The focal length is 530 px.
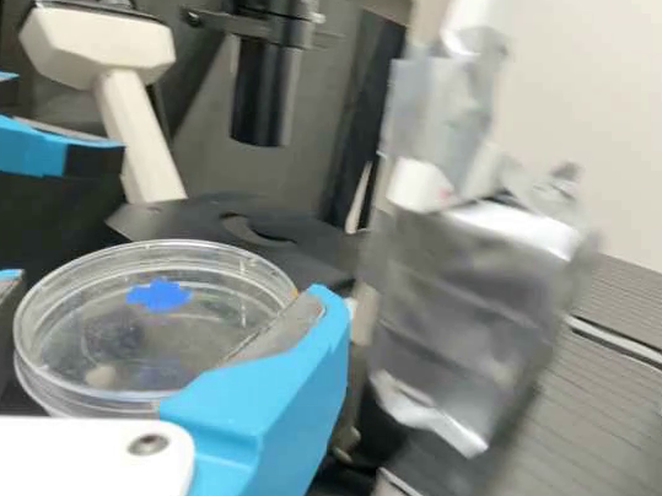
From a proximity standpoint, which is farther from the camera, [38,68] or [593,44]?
[593,44]

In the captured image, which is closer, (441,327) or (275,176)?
(441,327)

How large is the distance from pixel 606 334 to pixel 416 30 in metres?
0.327

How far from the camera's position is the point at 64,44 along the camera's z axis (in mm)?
472

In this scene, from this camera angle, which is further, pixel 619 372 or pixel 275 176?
pixel 275 176

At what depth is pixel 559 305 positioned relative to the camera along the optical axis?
0.287 meters

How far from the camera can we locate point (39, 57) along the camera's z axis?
48.3 cm

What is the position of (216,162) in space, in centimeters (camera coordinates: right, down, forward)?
(-25.5, -19.1, 119.2)

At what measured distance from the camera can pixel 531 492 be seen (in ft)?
0.907

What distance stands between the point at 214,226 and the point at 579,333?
0.321 meters

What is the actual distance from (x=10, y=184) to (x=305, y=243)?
757mm

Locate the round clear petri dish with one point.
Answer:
[109,343]

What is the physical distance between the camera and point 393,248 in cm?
31.8

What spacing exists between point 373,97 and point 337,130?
0.136 m

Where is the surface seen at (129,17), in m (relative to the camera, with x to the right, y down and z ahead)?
(-0.196, -0.224, 0.522)

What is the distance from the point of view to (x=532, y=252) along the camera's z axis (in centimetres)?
26.7

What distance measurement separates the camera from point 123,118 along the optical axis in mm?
496

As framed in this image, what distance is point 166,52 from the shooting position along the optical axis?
54.2 centimetres
